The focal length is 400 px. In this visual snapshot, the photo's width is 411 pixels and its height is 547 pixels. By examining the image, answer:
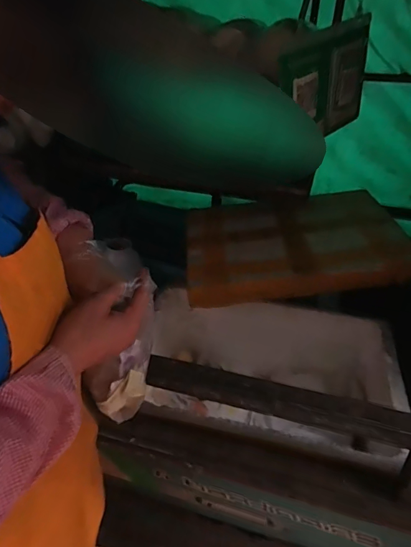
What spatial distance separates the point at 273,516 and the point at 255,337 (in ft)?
1.468

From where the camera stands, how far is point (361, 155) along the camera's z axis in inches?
50.86

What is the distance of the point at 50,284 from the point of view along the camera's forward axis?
1.301 ft

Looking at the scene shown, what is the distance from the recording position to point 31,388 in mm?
345

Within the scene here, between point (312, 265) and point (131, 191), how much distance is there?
0.847 m

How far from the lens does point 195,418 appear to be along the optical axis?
2.417 ft

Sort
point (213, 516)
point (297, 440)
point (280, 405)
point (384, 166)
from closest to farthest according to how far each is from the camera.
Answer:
point (280, 405) < point (297, 440) < point (213, 516) < point (384, 166)

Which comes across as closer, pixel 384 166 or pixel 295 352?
pixel 295 352

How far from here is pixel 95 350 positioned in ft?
1.348

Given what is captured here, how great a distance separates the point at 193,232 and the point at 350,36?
2.013ft

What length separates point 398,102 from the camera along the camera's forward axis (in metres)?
1.234

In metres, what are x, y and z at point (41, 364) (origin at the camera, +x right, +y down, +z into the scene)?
(-0.152, 0.084, 0.371)

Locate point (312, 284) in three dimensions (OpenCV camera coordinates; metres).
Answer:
(0.253, 0.027, 0.950)

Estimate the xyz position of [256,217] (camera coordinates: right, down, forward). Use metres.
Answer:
(0.154, -0.169, 1.215)

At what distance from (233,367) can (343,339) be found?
1.017ft

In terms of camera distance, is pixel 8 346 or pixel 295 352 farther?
pixel 295 352

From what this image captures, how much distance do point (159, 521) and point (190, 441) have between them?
292mm

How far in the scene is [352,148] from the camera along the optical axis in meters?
1.296

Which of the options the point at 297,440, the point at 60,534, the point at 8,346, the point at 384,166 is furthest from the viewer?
the point at 384,166

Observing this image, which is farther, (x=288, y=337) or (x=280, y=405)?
(x=288, y=337)

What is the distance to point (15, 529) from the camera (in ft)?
1.366

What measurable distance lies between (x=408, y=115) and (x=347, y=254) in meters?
0.592

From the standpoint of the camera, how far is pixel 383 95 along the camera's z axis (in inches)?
48.42
